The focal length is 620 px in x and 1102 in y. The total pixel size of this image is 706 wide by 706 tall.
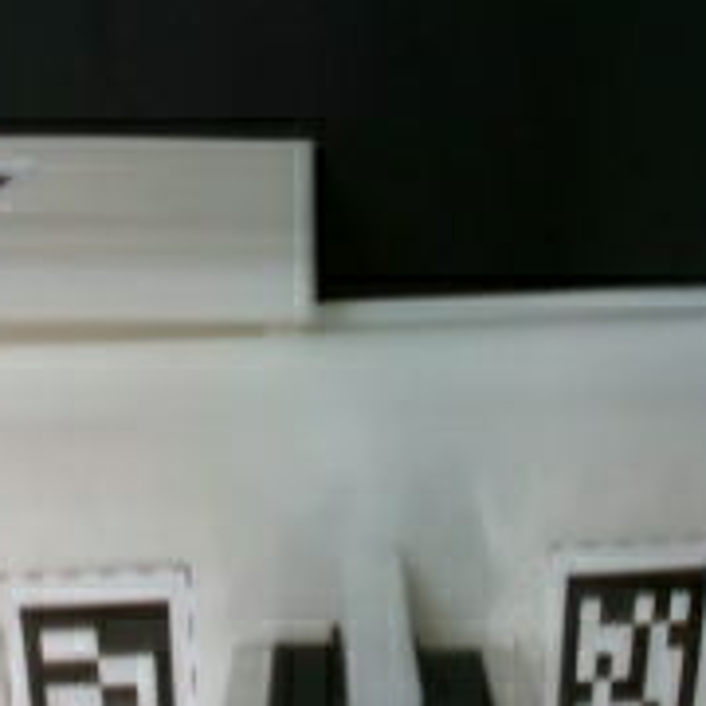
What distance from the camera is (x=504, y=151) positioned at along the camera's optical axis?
13.1cm

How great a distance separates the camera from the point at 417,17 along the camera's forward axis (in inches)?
4.92

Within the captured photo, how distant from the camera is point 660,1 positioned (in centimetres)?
12.7

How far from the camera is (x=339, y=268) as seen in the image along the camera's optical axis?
13.4cm

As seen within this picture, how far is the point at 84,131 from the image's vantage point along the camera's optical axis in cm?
12.5

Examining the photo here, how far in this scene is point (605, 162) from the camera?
0.434 ft

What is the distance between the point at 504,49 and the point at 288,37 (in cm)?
4.4

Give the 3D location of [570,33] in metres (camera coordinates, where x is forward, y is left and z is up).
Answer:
(0.127, -0.044, 0.036)

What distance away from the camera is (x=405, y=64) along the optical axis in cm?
12.7

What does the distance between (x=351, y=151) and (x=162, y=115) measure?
0.04m

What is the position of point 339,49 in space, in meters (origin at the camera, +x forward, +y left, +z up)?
(0.125, 0.003, 0.035)

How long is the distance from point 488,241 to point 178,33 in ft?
0.23

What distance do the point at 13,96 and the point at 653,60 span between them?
130 mm

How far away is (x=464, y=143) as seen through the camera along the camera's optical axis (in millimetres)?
130
